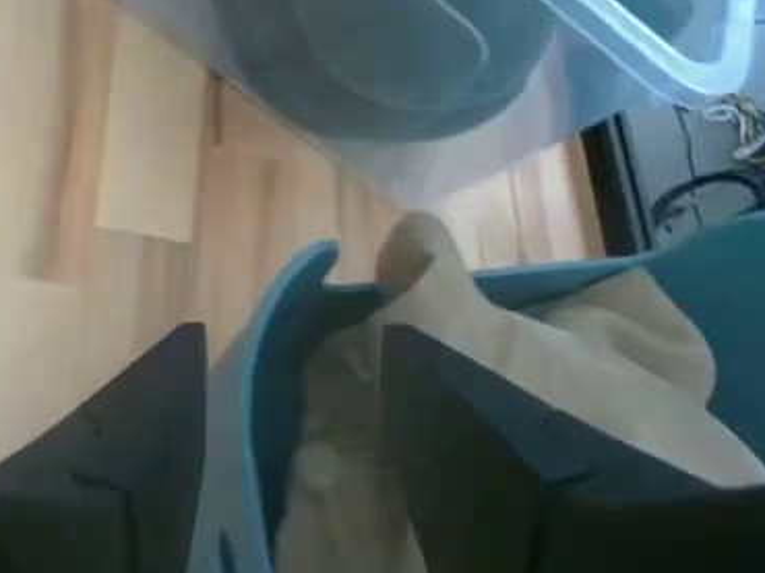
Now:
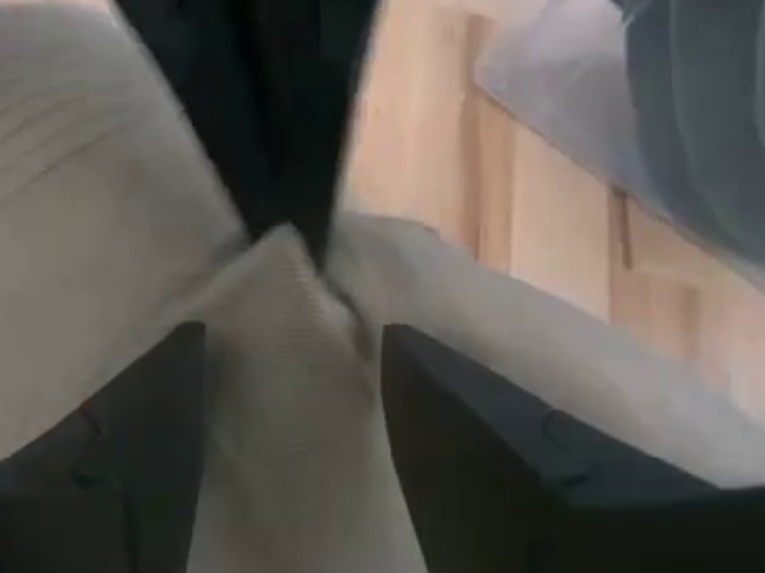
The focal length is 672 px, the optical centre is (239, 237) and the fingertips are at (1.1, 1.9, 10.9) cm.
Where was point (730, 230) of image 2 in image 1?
[298, 111]
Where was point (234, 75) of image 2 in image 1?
out of view
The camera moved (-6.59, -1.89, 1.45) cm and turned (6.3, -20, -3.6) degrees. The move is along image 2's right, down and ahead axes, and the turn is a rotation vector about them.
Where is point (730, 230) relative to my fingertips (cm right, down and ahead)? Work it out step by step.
Match in image 1: (298, 111)
Lens distortion: small
Corrected for the turn = (298, 111) rotated by (-6.3, 20, 3.6) degrees = (556, 190)
Disparity in x = 556 - 730 = -174 px
Pixels from centre = 556 - 239 = 317 px
Depth = (focal length * move right - pixels from centre * move ahead) / disparity = (672 * (-6.59) - 317 * 1.45) / (-174) = (-4428.48 - 459.65) / (-174) = -4888.13 / (-174) = 28.1 cm
Right of the camera ~ 20.8 cm
Down from the camera ~ -0.3 cm
Offset = (right, down, depth) - fingertips = (20.8, -0.3, 28.1) - (1.1, 1.9, 10.9) = (19.7, -2.2, 17.2) cm
Would closing now pinch that exact spot? no
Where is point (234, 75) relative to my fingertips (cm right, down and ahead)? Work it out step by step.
Match in image 1: out of view, so can't triangulate
Depth ~ 9.6 cm
Right of the camera = (x - centre x) * depth / focal length = (234 - 239) * 9.6 / 672 = -0.1 cm
Down from the camera = (y - centre y) * depth / focal length = (75 - 237) * 9.6 / 672 = -2.3 cm
Offset = (right, down, depth) - fingertips = (-0.1, -2.3, 9.6) - (1.1, 1.9, 10.9) = (-1.2, -4.2, -1.3) cm
Would closing now pinch that exact spot? no
